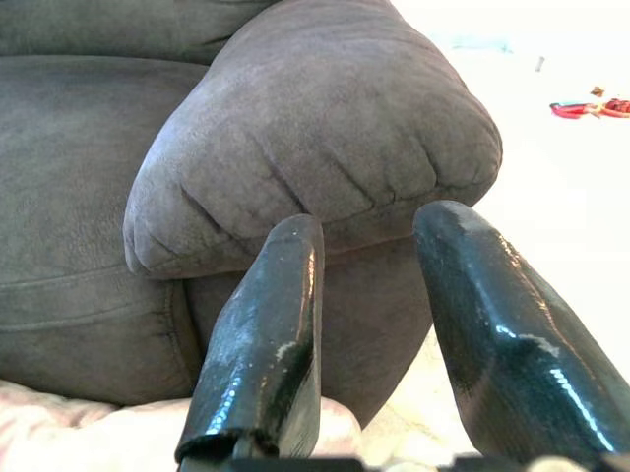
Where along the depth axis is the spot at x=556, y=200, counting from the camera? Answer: 116.7 centimetres.
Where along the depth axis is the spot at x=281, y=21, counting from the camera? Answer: 42.6 centimetres.
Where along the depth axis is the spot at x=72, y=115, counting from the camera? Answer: 43.6 centimetres.
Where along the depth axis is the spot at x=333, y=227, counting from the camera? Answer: 23.3 centimetres.
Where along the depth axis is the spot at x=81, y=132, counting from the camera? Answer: 41.3 centimetres.
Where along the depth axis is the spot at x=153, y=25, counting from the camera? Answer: 67.8 centimetres.
